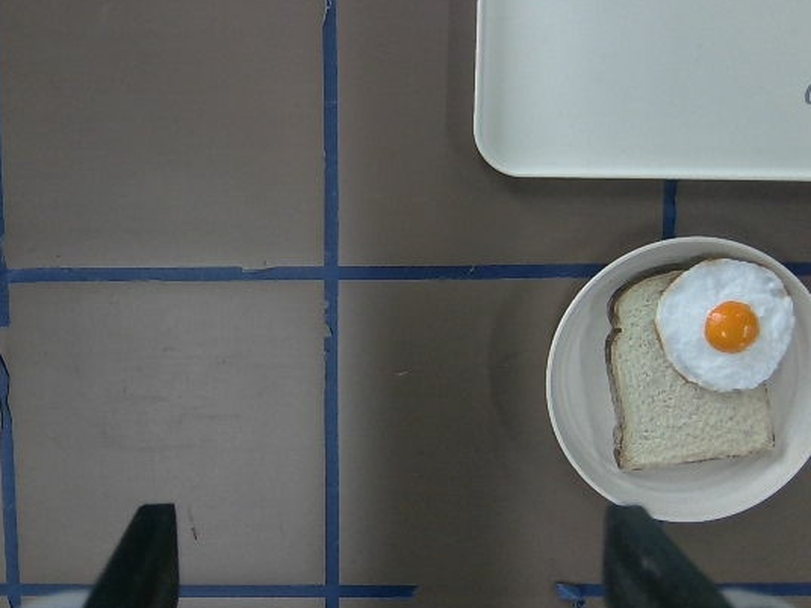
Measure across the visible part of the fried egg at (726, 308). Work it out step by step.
True size ≈ 8.9 cm
Edge pixels: (711, 387), (736, 260)
Apparent size = √((736 - 711)² + (387 - 260)²) = 129 px
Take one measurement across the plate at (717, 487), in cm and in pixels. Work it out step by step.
True size ≈ 19.7 cm
Edge pixels: (678, 238), (678, 521)
Apparent size = 521 - 238 = 283 px
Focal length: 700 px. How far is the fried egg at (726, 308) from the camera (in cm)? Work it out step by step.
Depth = focal length × true size / apparent size = 700 × 8.9 / 129 = 48.3 cm
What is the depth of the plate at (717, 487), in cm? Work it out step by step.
Depth = focal length × true size / apparent size = 700 × 19.7 / 283 = 48.7 cm
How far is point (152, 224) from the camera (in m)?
0.502
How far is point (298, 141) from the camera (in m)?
0.496
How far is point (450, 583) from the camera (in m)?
0.518
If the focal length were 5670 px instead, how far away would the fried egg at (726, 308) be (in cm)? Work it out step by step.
Depth = focal length × true size / apparent size = 5670 × 8.9 / 129 = 391.2 cm
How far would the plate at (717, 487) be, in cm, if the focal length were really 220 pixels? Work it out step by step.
Depth = focal length × true size / apparent size = 220 × 19.7 / 283 = 15.3 cm
